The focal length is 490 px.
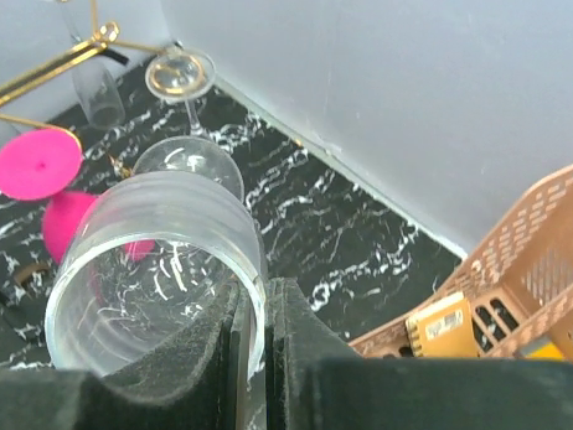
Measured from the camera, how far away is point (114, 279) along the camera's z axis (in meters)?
0.16

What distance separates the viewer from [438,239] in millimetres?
695

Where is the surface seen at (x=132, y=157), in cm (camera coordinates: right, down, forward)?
(-25.0, -9.2, 79.3)

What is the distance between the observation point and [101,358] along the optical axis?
0.496ft

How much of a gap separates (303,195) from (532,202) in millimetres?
365

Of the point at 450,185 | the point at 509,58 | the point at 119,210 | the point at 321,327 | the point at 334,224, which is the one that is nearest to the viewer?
the point at 321,327

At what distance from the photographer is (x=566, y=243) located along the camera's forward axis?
0.50 metres

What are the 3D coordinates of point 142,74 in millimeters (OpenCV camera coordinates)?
(-267, -258, 906)

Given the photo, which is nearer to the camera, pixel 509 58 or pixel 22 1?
pixel 509 58

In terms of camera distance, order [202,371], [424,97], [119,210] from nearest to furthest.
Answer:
[202,371]
[119,210]
[424,97]

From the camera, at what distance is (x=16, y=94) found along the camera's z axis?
47.7 cm

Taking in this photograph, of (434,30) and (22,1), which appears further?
(22,1)

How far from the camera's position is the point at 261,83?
83.8 cm

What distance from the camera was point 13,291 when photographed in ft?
2.10

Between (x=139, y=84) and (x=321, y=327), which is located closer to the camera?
(x=321, y=327)

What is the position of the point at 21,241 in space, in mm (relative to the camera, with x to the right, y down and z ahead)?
(-380, 38, 694)

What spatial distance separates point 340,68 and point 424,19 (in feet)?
0.52

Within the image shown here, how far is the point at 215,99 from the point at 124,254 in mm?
736

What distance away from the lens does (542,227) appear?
20.26 inches

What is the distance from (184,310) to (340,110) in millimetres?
597

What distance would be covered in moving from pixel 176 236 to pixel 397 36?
525mm

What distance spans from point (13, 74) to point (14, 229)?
0.863ft

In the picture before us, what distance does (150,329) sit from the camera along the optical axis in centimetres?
17.0
